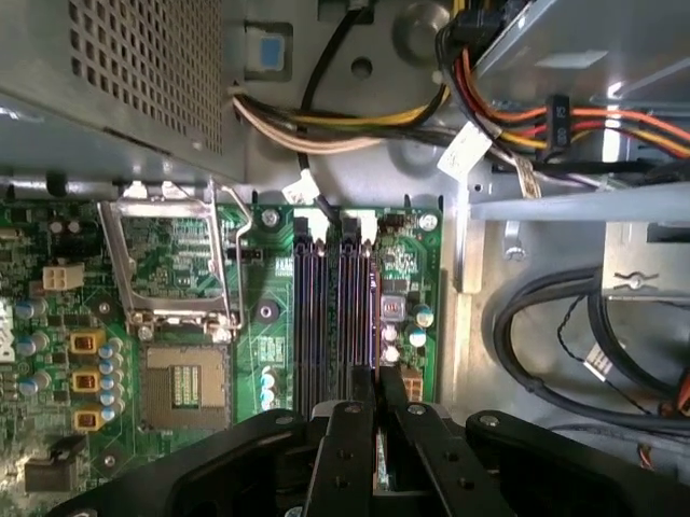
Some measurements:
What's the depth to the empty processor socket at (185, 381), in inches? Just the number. 7.9
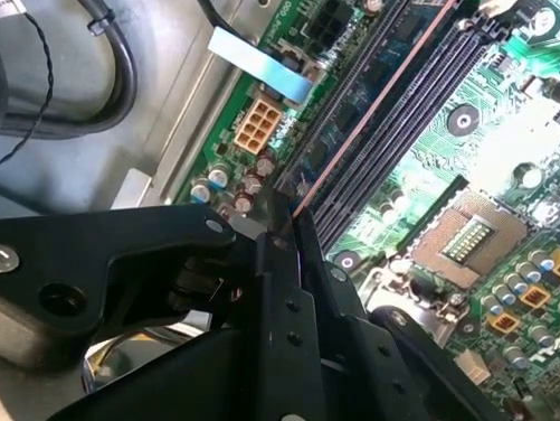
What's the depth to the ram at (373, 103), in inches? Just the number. 6.0
